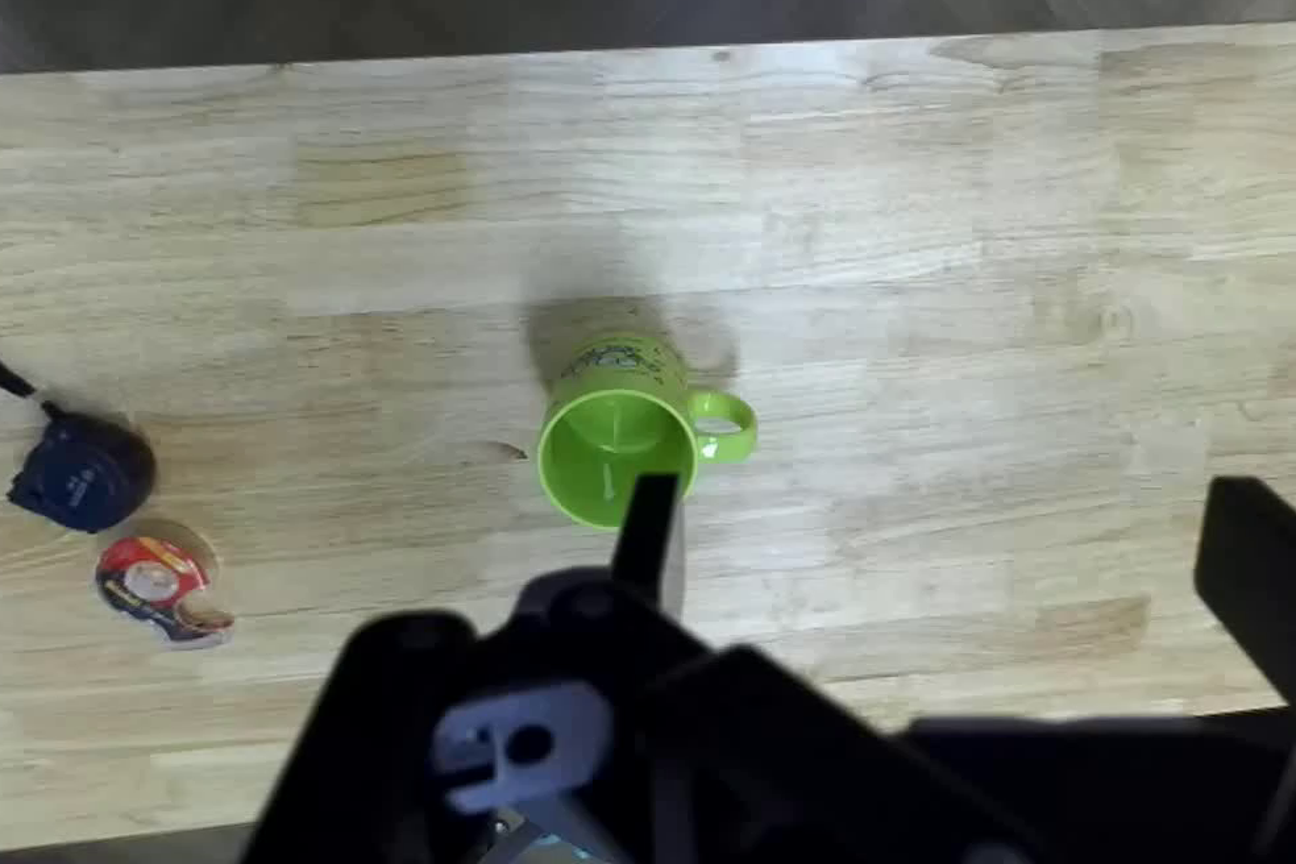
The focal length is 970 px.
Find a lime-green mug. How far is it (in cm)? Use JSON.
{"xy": [611, 444], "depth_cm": 60.2}
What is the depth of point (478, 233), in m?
0.552
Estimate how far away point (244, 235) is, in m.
0.538
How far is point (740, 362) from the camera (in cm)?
60.2
